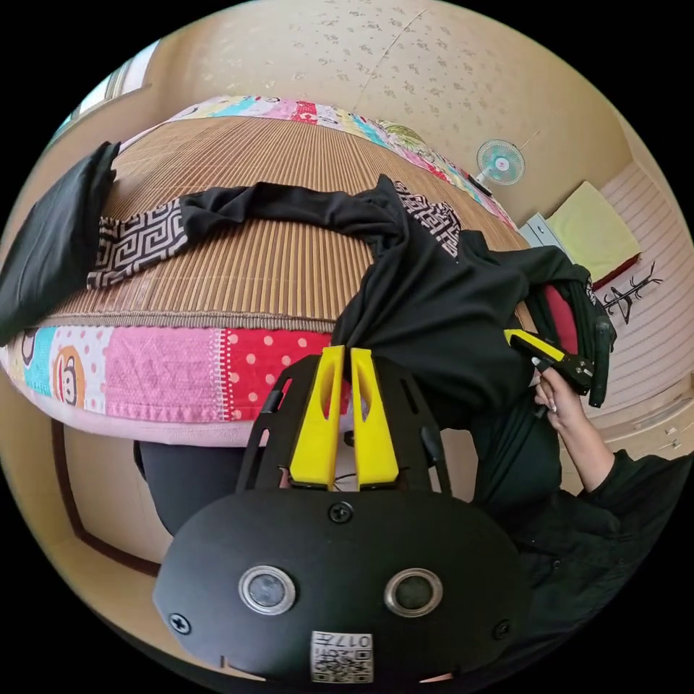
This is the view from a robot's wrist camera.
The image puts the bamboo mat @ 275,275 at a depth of 9.7 in.
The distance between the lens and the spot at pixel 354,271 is 11.7 in.
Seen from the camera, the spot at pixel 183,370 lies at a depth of 7.0 in.
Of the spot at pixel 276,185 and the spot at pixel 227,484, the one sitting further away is the spot at pixel 276,185.
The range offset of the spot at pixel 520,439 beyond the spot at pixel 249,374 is 9.6 in.
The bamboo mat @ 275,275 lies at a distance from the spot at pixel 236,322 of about 3.3 in.
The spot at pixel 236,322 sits 8.2 in from the camera.
